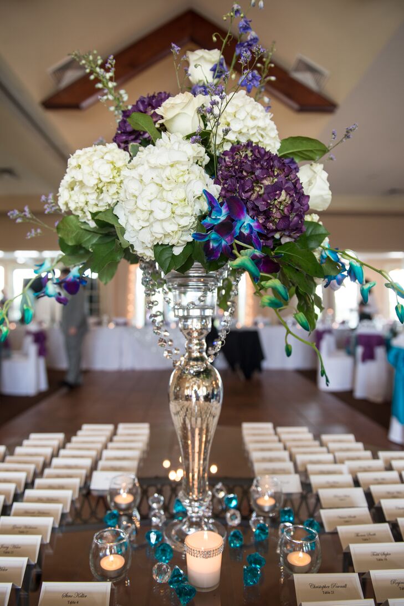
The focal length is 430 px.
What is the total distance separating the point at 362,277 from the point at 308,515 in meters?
0.57

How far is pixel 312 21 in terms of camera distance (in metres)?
3.70

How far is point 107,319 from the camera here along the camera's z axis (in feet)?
24.3

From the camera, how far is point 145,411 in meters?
4.37

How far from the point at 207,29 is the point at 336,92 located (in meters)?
1.51

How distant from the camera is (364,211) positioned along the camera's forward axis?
9609 mm

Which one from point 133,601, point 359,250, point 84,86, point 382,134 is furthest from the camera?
point 359,250

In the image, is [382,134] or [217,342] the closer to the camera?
[217,342]

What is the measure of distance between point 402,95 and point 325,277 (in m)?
4.58

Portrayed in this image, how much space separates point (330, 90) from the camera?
4711mm

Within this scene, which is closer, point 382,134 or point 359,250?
point 382,134

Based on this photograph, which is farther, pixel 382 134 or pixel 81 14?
pixel 382 134

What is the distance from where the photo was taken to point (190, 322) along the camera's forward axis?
3.04ft

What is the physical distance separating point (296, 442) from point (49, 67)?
4614 mm

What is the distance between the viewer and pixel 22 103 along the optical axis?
188 inches

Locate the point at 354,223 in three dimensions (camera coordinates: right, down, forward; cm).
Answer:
(345, -179, 979)

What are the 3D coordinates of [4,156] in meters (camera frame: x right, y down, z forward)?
(-3.17, -2.34, 6.95)

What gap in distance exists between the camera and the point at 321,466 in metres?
1.13

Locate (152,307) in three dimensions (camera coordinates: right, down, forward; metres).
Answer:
(-0.11, 0.01, 0.99)

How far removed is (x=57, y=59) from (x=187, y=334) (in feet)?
14.7

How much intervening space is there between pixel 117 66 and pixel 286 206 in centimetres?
457

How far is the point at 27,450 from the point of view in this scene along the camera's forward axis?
1262mm

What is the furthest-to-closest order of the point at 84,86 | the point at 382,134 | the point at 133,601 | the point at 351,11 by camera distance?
the point at 382,134 > the point at 84,86 > the point at 351,11 > the point at 133,601
